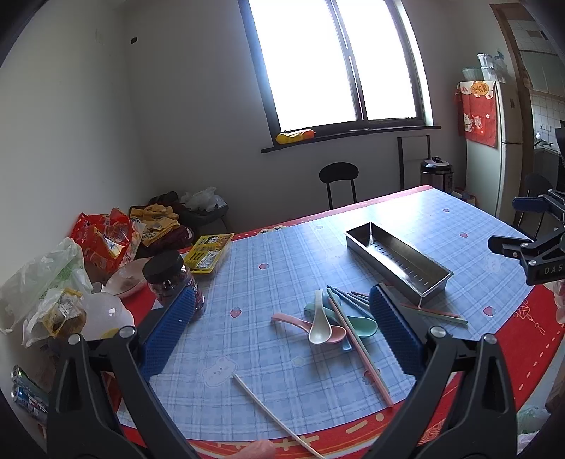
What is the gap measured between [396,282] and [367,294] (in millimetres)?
63

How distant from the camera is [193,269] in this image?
523 mm

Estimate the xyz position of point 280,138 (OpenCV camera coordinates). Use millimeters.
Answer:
(-15, -562, 1321)

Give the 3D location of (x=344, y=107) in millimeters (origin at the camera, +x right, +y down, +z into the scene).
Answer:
(469, -898, 1417)

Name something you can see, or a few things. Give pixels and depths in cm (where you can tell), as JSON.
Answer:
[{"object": "yellow packet", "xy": [208, 252], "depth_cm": 59.2}, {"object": "bowl", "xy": [125, 281], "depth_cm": 57.0}, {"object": "dark-lidded jar", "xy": [175, 282]}, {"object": "slotted steel tray", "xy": [398, 260], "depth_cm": 44.8}]

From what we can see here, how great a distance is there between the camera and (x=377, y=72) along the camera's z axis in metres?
1.32

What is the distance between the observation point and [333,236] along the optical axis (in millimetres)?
613

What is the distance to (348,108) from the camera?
1.42m

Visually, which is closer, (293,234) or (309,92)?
(293,234)

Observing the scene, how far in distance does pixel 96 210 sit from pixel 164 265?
0.63 m

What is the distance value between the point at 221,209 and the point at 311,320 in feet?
3.10

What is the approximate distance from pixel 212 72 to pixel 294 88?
22.80 inches

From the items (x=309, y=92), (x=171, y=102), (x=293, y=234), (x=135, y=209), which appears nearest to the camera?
(x=293, y=234)

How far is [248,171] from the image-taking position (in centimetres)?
136.3

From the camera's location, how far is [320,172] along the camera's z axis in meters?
1.31

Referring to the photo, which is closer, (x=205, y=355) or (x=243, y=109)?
(x=205, y=355)

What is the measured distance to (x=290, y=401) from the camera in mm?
233

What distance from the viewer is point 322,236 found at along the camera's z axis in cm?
62.7
